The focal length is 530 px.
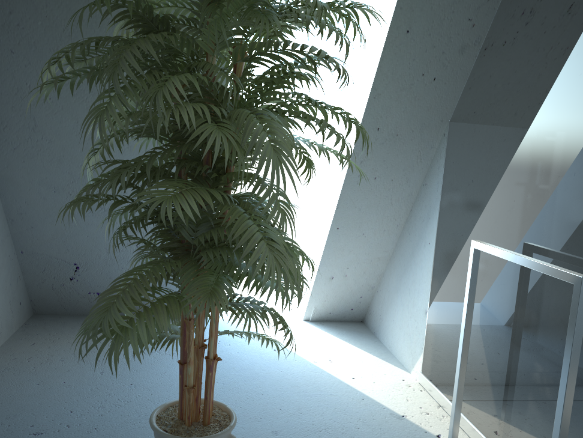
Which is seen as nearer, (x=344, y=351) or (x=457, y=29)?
(x=457, y=29)

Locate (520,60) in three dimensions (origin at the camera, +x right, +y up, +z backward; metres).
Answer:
(0.89, 0.61, -2.08)

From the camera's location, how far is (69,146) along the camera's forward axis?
2566 millimetres

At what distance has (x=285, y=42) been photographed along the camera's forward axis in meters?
1.46

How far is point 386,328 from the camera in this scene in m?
3.34

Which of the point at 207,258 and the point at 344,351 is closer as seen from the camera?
the point at 207,258

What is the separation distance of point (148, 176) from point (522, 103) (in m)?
1.45

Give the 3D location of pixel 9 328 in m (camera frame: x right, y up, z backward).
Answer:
(-1.60, -0.62, -3.00)

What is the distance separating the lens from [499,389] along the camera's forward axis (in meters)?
2.09

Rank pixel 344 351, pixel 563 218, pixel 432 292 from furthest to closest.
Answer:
pixel 344 351
pixel 432 292
pixel 563 218

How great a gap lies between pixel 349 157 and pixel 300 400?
1.42m

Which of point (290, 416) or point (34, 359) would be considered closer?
point (290, 416)

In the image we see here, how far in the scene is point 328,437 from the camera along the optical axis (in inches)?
86.5

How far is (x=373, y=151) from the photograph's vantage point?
2.75 m

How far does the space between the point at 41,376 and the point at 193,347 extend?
130cm

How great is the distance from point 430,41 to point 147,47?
4.72ft

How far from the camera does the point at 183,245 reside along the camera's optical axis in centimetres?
168

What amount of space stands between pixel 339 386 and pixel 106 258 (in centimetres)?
153

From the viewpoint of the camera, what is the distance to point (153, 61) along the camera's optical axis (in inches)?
59.9

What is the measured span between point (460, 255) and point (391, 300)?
35.4 inches

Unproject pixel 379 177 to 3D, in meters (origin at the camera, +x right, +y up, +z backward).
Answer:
(0.48, 0.22, -2.88)

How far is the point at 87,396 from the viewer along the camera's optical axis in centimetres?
237

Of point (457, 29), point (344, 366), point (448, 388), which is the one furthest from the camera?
point (344, 366)
